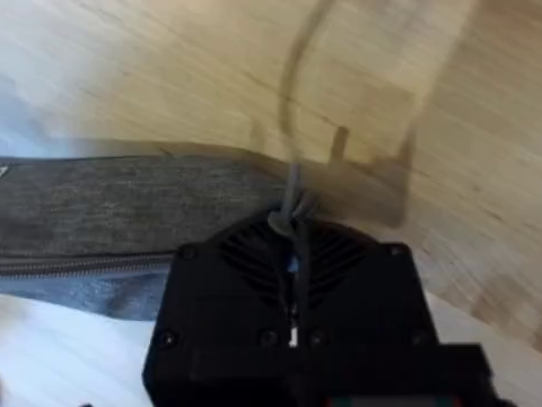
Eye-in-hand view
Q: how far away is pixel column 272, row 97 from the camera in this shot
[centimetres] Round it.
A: About 21cm.
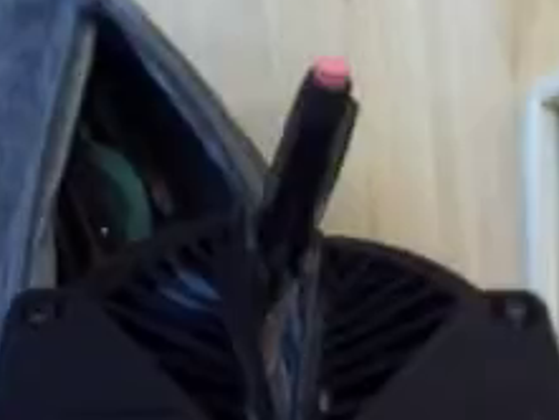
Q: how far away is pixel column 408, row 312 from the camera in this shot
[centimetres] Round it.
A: About 16cm.
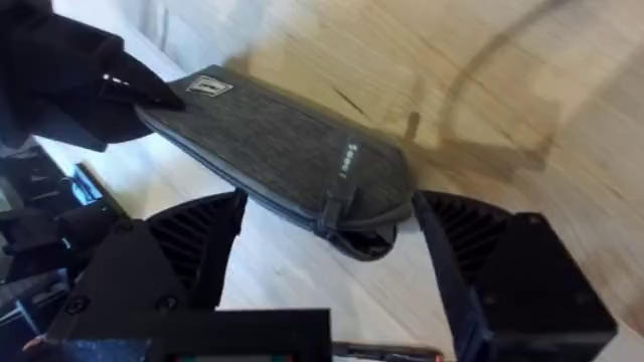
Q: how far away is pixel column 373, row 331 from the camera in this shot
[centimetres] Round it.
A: About 34cm.
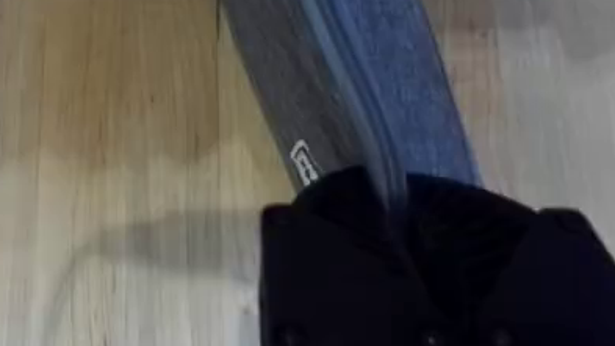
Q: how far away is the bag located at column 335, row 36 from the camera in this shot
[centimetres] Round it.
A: About 18cm.
